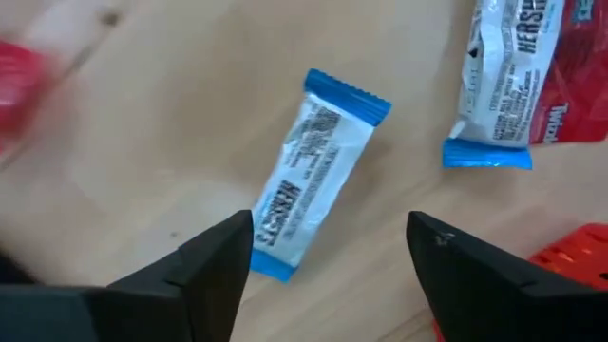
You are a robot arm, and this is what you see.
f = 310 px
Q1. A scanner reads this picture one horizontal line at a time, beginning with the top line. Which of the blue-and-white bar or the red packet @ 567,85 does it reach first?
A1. the red packet

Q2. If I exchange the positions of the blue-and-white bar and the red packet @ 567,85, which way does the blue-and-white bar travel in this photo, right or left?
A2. right

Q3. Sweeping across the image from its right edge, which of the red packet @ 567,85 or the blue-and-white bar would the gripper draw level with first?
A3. the red packet

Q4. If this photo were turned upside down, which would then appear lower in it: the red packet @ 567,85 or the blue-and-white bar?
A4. the red packet

